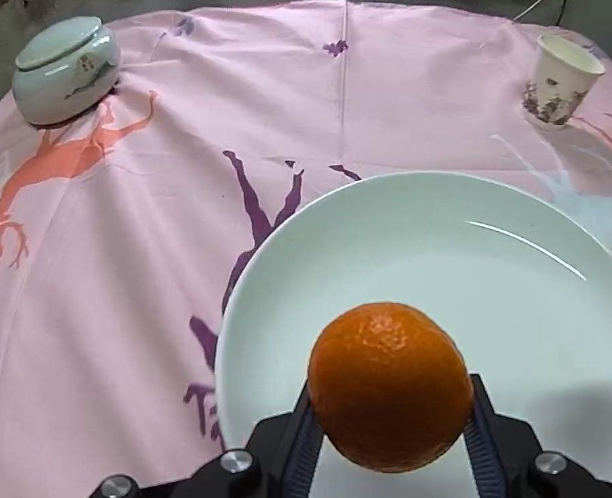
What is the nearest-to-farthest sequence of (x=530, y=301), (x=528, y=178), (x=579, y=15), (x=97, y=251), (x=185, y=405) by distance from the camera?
(x=185, y=405) → (x=530, y=301) → (x=97, y=251) → (x=528, y=178) → (x=579, y=15)

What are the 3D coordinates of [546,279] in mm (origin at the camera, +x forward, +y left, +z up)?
(237, -155, -18)

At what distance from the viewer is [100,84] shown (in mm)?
389

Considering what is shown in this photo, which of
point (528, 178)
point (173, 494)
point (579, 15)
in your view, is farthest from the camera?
point (579, 15)

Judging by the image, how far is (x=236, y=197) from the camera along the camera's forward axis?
11.61 inches

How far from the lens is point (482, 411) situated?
0.09 meters

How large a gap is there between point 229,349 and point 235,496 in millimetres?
127

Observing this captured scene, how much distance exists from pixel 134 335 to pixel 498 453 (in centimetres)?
21.5

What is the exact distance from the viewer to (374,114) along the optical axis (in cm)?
36.0

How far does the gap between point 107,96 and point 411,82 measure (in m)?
0.34

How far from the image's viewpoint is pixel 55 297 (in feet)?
0.82

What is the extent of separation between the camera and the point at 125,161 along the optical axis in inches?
12.81

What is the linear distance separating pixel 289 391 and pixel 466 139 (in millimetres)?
263

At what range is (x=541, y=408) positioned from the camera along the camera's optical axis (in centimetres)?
18.9

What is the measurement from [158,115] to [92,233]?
139 millimetres

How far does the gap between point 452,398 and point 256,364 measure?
125 mm

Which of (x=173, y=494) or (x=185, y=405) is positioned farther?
(x=185, y=405)

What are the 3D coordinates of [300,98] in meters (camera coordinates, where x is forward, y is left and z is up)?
(0.376, 0.009, 0.141)

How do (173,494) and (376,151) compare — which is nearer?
(173,494)

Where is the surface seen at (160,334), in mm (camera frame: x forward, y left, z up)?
(229, 87, -47)

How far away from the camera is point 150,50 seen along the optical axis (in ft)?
1.53

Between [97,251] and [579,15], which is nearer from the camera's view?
[97,251]

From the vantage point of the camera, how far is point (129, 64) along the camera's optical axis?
446 mm
